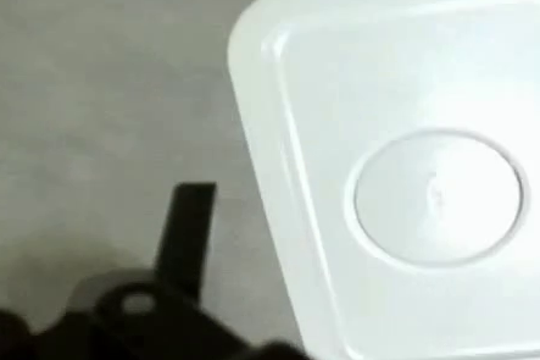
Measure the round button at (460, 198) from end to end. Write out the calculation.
True span ≈ 5.0 cm
Edges: (355, 198), (521, 198)
Apparent span = 521 - 355 = 166 px
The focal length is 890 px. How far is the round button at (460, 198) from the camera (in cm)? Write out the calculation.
Depth = focal length · true span / apparent span = 890 · 5.0 / 166 = 26.8 cm
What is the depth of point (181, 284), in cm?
12.4
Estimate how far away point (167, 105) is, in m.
0.45
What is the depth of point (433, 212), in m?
0.27
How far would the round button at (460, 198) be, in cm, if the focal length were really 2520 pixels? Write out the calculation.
Depth = focal length · true span / apparent span = 2520 · 5.0 / 166 = 75.9 cm
